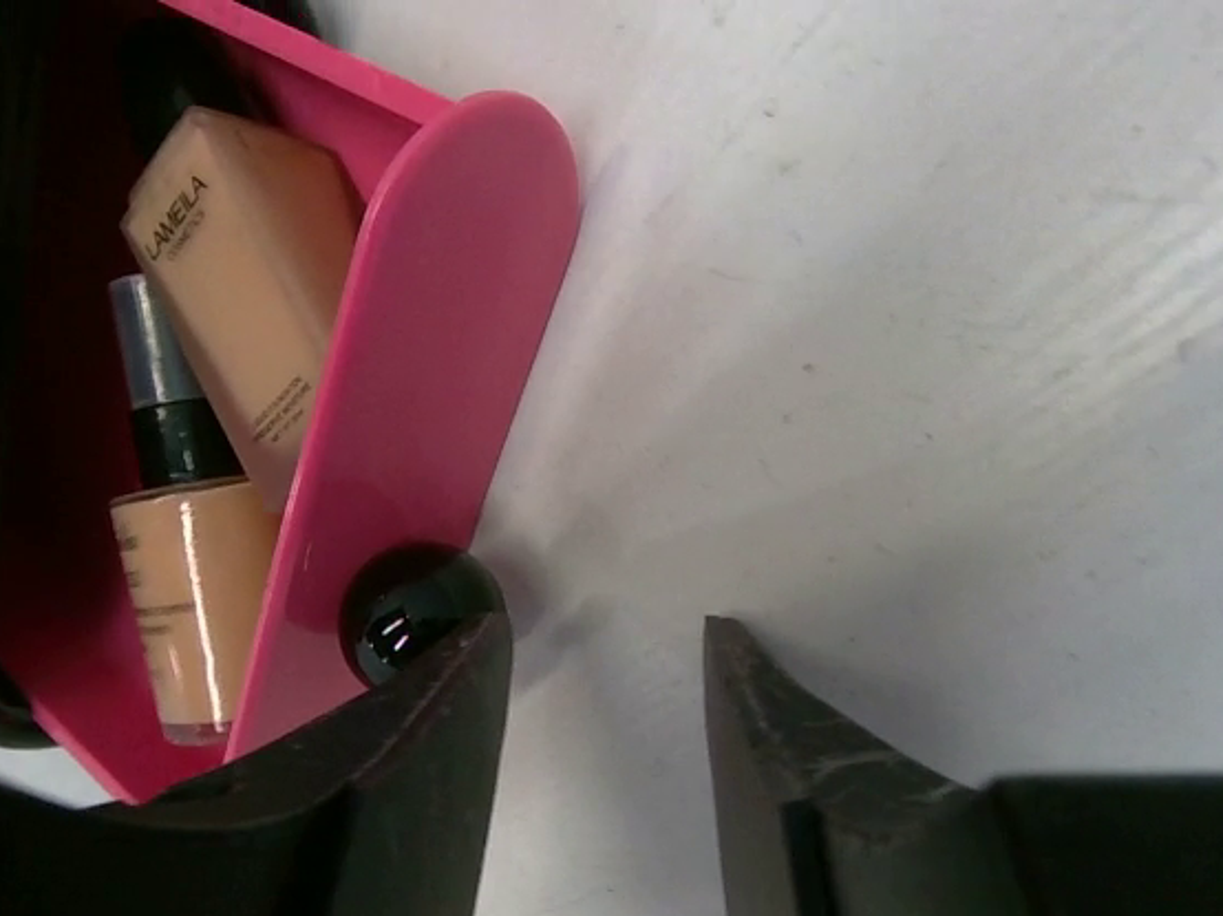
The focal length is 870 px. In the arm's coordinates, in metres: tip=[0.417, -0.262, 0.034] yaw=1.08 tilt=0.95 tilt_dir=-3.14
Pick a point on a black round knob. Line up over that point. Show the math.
Black round knob: at (413, 594)
Going straight down, the gripper lands at: (649, 622)
Offset right in the picture: about -0.026 m
Offset up in the picture: about 0.008 m
Picture right, in the arm's axes = (cos(yaw), sin(yaw)) = (cos(1.08), sin(1.08)) = (0.471, 0.882)
Picture up, in the arm's axes = (-sin(yaw), cos(yaw)) = (-0.882, 0.471)
Move = offset right * picture right + offset up * picture up = -0.026 * (0.471, 0.882) + 0.008 * (-0.882, 0.471) = (-0.019, -0.019) m
New position = tip + move = (0.417, -0.262) + (-0.019, -0.019) = (0.398, -0.281) m
Length of the move = sqrt((-0.019)^2 + (-0.019)^2) = 0.027 m
Lined up before the move (within 0.02 m)? 0.027 >= 0.02, so no
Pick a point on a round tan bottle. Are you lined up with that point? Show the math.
Round tan bottle: at (197, 535)
Going straight down, the gripper lands at: (649, 622)
Offset right in the picture: about -0.080 m
Offset up in the picture: about 0.015 m
Picture right, in the arm's axes = (cos(yaw), sin(yaw)) = (cos(1.08), sin(1.08)) = (0.471, 0.882)
Picture up, in the arm's axes = (-sin(yaw), cos(yaw)) = (-0.882, 0.471)
Move = offset right * picture right + offset up * picture up = -0.080 * (0.471, 0.882) + 0.015 * (-0.882, 0.471) = (-0.051, -0.063) m
New position = tip + move = (0.417, -0.262) + (-0.051, -0.063) = (0.366, -0.325) m
Length of the move = sqrt((-0.051)^2 + (-0.063)^2) = 0.081 m
Lined up (within 0.02 m)? 0.081 >= 0.02, so no
